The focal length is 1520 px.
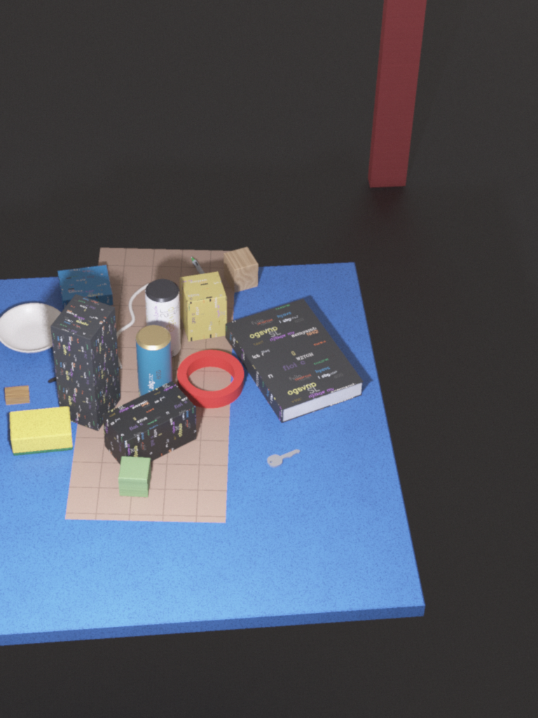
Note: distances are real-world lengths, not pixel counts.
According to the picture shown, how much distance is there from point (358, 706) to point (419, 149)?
1789 millimetres

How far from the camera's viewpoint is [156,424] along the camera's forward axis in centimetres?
224.6

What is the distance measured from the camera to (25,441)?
2.27m

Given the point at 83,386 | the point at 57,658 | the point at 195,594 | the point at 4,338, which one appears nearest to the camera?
the point at 195,594

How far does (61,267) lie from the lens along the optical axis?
12.654 feet

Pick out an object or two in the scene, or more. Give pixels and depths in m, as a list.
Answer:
- block [17,395]: 2.361 m

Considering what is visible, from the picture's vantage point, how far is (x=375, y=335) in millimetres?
3714

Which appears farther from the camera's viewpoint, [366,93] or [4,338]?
[366,93]

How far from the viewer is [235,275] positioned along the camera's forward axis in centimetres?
252.6

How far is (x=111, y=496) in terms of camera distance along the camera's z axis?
224.3cm

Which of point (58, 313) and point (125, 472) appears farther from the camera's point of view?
point (58, 313)

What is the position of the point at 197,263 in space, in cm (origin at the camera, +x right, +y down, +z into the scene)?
(-12.1, -16.2, 259.1)

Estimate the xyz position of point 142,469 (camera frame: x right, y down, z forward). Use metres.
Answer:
(-0.185, 0.162, 2.226)

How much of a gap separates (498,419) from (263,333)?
1227 mm

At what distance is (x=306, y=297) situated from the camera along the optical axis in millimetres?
2551

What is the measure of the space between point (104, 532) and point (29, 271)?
1.75m

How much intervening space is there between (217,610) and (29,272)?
190.1 cm

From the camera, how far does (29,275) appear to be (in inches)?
150.95
